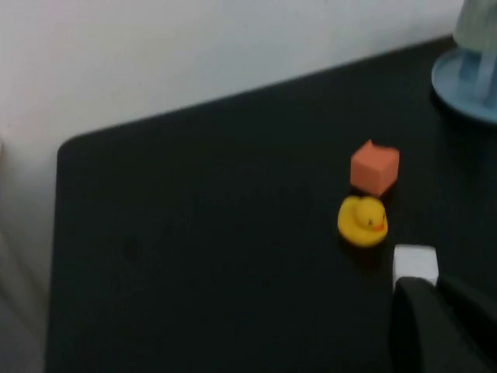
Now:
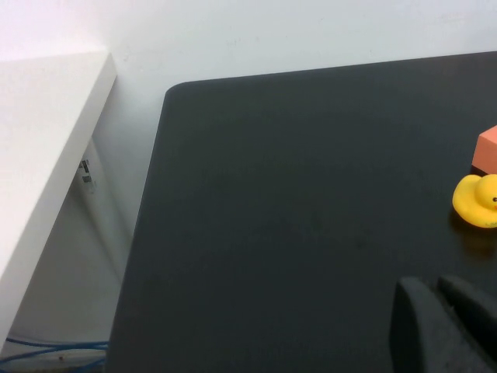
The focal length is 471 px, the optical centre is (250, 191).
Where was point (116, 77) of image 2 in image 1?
[3, 144]
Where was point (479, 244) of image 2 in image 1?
[365, 261]
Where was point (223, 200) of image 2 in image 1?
[134, 262]
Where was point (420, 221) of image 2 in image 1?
[315, 248]
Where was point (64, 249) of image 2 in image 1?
out of view
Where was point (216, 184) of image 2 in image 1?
[124, 246]
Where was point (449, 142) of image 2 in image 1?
[330, 164]
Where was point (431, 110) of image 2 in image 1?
[311, 133]
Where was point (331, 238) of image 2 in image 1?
[240, 283]
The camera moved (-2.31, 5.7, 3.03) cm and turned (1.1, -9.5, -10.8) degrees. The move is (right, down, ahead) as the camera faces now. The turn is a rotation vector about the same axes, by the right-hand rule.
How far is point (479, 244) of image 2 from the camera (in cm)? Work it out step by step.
In image 1: (365, 261)
Lens distortion: small
Corrected for the turn = (365, 261) rotated by (-1.1, 9.5, 10.8) degrees = (435, 303)
Parallax in y = 303 - 244 = 59 px
Pixels from centre = 303 - 191 = 112 px
Depth = (focal length × move down - pixels from centre × move ahead) / parallax = (471 × 5.7 - 112 × 3.03) / 59 = (2684.7 - 339.36) / 59 = 2345.34 / 59 = 39.8 cm
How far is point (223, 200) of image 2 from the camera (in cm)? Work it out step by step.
In image 1: (134, 262)
Lens distortion: small
Corrected for the turn = (134, 262) rotated by (-1.1, 9.5, 10.8) degrees = (202, 254)
Parallax in y = 254 - 200 = 54 px
Pixels from centre = 254 - 191 = 63 px
Depth = (focal length × move down - pixels from centre × move ahead) / parallax = (471 × 5.7 - 63 × 3.03) / 54 = (2684.7 - 190.89) / 54 = 2493.81 / 54 = 46.2 cm
